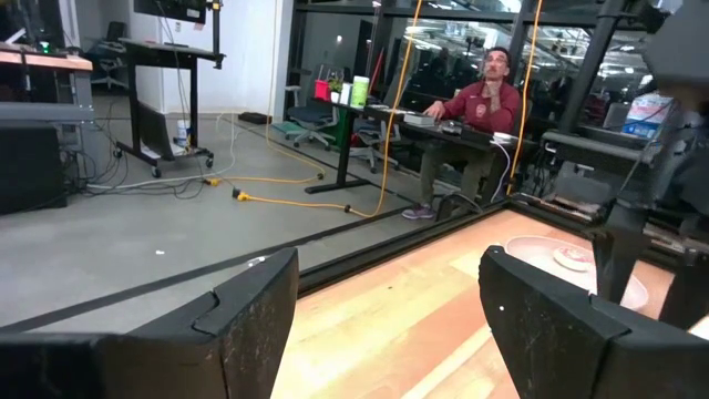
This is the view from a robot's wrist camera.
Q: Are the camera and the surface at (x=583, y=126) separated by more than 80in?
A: No
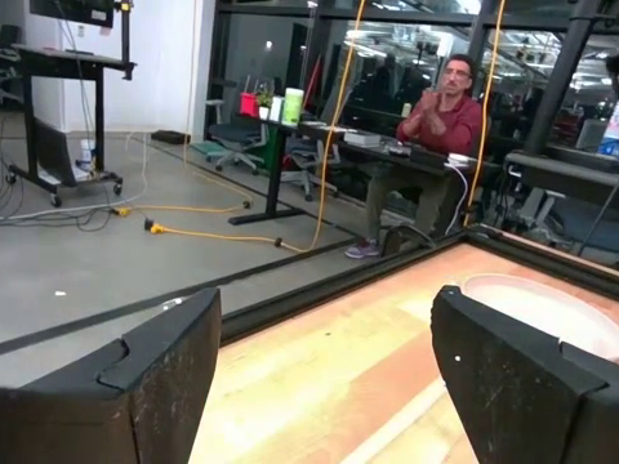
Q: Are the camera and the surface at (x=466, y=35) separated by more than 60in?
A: Yes
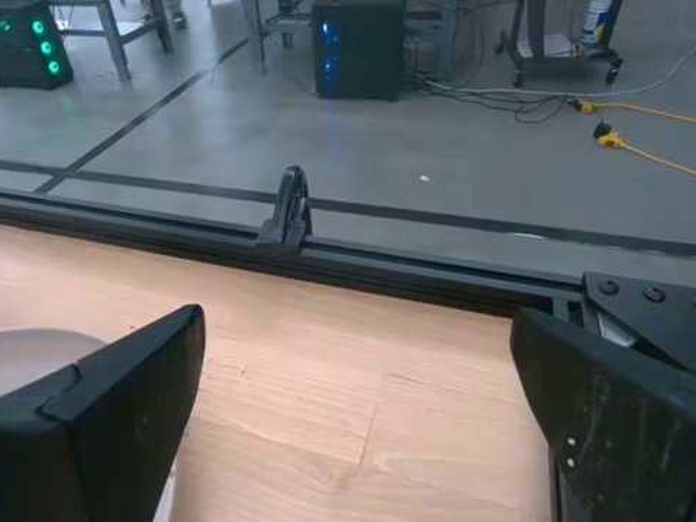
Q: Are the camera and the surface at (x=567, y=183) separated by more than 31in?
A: Yes
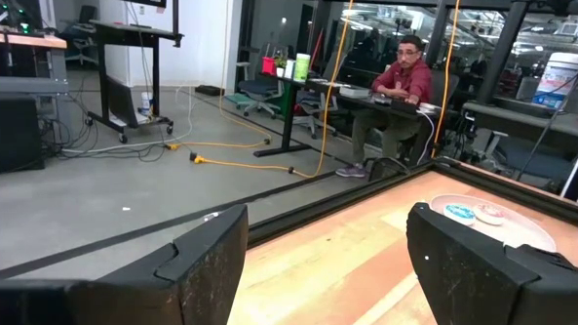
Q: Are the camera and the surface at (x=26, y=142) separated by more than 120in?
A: No
